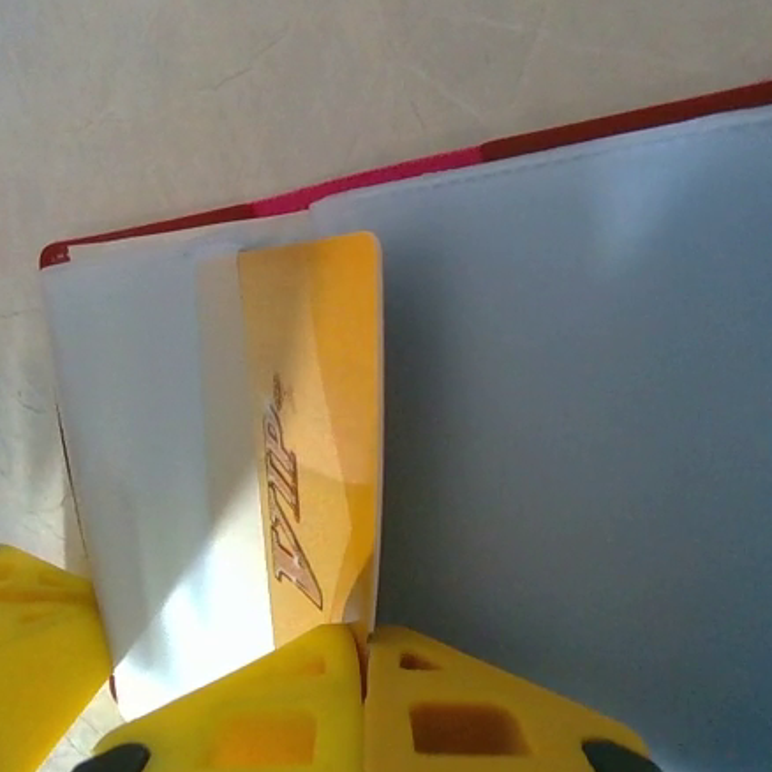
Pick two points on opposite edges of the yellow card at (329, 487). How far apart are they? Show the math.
Real span ~ 5.1 cm
Opposite edges: (307, 243), (342, 620)
Span in the image = sqrt((342 - 307)**2 + (620 - 243)**2) = 379 px
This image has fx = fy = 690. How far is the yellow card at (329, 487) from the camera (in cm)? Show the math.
Distance = focal length * real span / span in the image = 690 * 5.1 / 379 = 9.3 cm
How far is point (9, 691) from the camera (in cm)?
12.6
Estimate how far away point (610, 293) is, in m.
0.074
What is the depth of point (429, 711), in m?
0.071
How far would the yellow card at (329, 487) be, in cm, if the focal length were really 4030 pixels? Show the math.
Distance = focal length * real span / span in the image = 4030 * 5.1 / 379 = 54.2 cm
